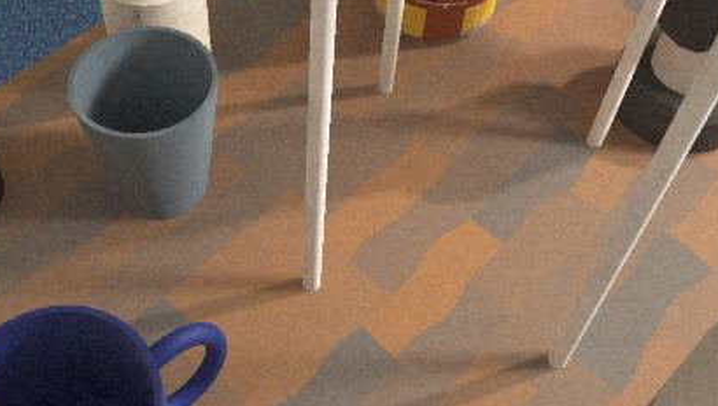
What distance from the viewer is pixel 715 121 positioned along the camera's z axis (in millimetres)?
533

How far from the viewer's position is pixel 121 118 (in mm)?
501

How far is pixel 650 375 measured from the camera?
477mm

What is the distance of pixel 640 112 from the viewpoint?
548 millimetres

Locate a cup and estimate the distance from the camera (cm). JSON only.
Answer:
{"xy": [147, 98], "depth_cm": 50.3}
